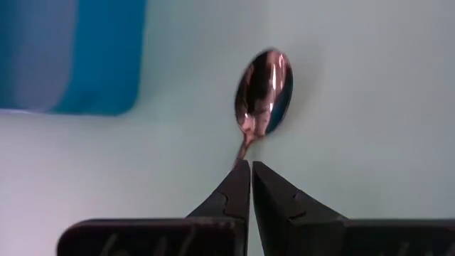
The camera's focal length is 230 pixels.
depth of the dark metal spoon: 13.5 cm
longest side of the dark metal spoon: 6.0 cm
the dark metal spoon est. width: 3.1 cm
